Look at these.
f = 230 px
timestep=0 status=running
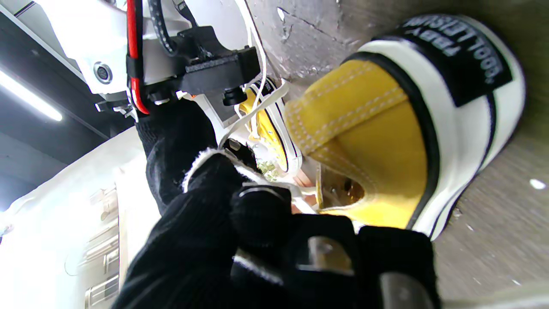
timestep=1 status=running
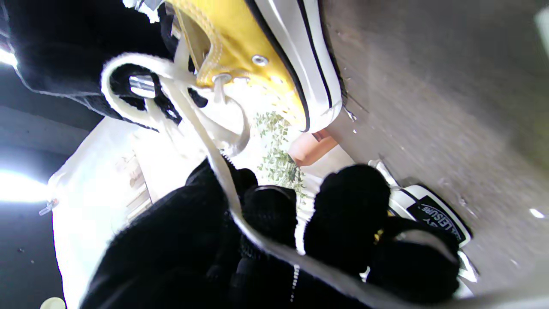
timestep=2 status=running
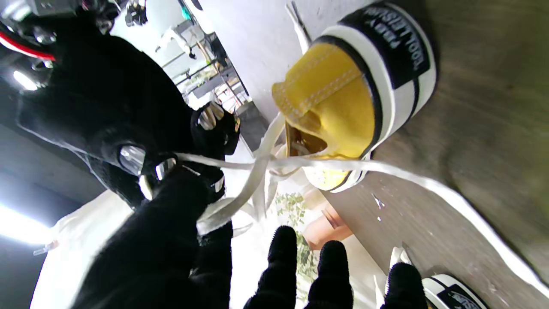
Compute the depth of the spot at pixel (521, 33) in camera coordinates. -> 6.6 cm
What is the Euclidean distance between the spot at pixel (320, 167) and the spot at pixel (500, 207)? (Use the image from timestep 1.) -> 44.3 cm
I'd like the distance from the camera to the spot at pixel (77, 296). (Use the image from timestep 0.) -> 56.5 cm
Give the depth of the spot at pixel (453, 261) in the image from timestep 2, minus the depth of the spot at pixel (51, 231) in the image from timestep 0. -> -53.1 cm
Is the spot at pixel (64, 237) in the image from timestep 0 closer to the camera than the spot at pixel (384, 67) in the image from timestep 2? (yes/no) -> No
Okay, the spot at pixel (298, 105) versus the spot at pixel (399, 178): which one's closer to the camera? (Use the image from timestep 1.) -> The spot at pixel (298, 105)
